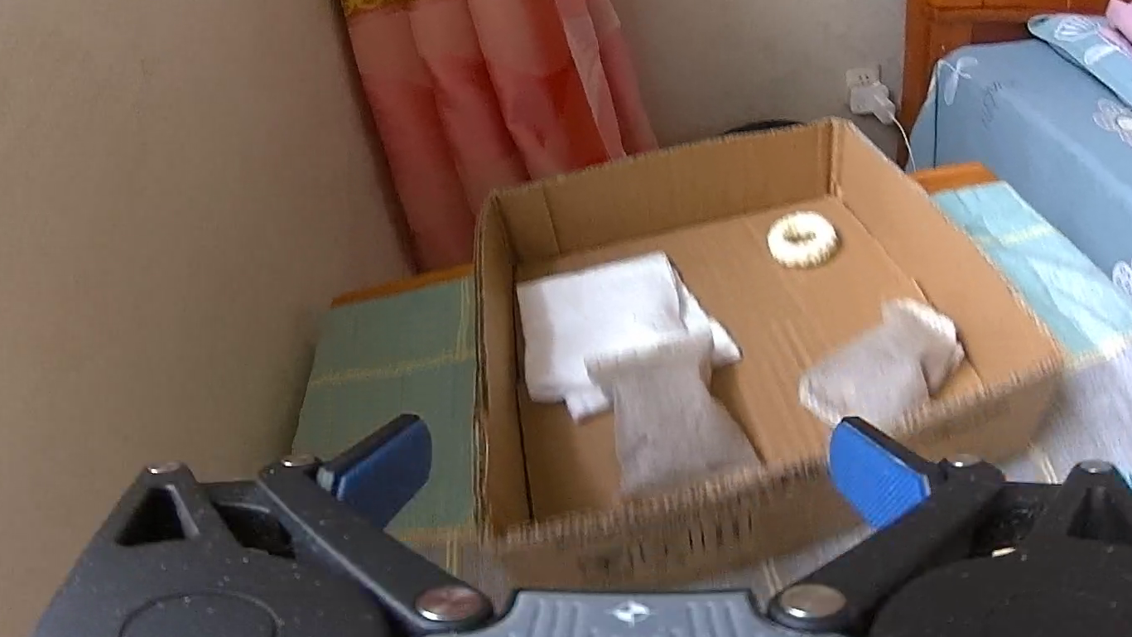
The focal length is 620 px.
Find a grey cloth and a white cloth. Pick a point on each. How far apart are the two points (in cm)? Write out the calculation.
Grey cloth: pixel (676, 435), depth ~ 27.3 cm
White cloth: pixel (617, 307), depth ~ 35.7 cm
Gap in the image plane ~ 6.1 cm
Depth gap = 35.7 - 27.3 = 8.4 cm
Distance = sqrt(gap in the image plane**2 + depth gap**2) = sqrt(6.1**2 + 8.4**2) = 10.4 cm
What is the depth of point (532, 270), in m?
0.417
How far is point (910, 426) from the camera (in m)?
0.207
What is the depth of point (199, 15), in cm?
31.8
